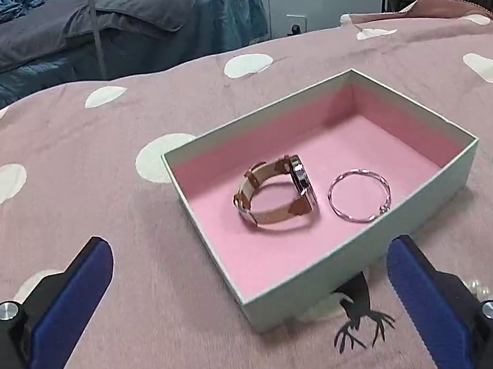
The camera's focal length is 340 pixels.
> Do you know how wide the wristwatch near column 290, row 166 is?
6.0 cm
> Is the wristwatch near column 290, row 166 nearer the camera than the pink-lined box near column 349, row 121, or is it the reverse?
The wristwatch
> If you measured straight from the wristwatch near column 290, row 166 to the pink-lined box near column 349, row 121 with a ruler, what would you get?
11.6 cm
